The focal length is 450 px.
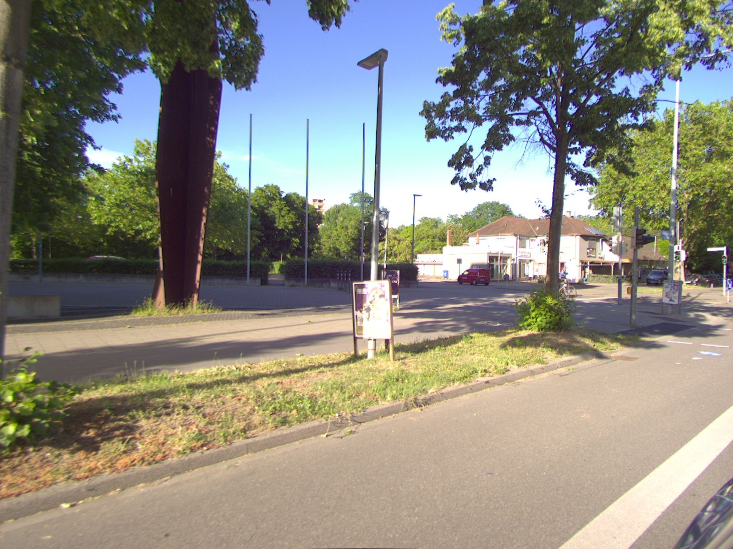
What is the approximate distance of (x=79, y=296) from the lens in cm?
1652

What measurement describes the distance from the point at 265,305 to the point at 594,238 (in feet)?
205

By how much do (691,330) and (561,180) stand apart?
6254mm

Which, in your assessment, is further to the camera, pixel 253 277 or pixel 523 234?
pixel 523 234

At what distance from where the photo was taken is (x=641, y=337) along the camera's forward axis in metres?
10.6

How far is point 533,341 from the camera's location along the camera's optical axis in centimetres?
862

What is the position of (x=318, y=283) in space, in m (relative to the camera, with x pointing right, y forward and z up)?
(-3.09, 29.08, -0.59)

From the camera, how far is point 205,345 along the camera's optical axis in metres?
7.84

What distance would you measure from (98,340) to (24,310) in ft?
14.6

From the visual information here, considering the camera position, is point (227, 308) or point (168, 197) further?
point (227, 308)

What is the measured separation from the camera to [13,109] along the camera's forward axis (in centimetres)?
364

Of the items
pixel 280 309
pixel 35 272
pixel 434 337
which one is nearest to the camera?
pixel 434 337

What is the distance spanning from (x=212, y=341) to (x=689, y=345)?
32.7ft

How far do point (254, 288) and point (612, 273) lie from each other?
5385cm

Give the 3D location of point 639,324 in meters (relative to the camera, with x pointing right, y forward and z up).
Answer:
(7.92, 13.24, -1.39)

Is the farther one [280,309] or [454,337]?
[280,309]

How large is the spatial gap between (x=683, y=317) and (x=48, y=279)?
1227 inches

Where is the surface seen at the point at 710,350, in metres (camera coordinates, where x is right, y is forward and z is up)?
(6.81, 9.07, -1.45)

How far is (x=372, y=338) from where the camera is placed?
23.8 feet

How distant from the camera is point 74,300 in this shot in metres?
15.0

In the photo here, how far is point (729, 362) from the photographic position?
7.84 metres

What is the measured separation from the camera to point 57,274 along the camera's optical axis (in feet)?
86.5

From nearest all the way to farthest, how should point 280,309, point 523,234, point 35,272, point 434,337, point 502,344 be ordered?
point 502,344
point 434,337
point 280,309
point 35,272
point 523,234
